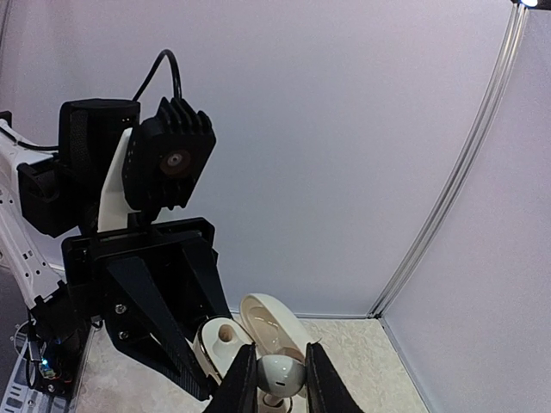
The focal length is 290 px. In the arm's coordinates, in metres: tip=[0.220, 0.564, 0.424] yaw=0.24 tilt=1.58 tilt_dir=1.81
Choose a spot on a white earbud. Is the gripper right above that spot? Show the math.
White earbud: at (281, 374)
Where the gripper would land: (280, 356)
Error right in the picture ~ 0.000 m
Error up in the picture ~ -0.010 m
Picture right, in the arm's axes = (cos(yaw), sin(yaw)) = (cos(0.24), sin(0.24)) = (0.971, 0.238)
Picture up, in the arm's axes = (-sin(yaw), cos(yaw)) = (-0.238, 0.971)
Move = error right * picture right + error up * picture up = 0.000 * (0.971, 0.238) + (-0.010) * (-0.238, 0.971) = (0.002, -0.010) m
New position = tip + move = (0.220, 0.564) + (0.002, -0.010) = (0.222, 0.554) m
Distance to move = sqrt(0.002**2 + (-0.010)**2) = 0.010 m
Lined up (within 0.02 m)? 0.010 < 0.02, so yes
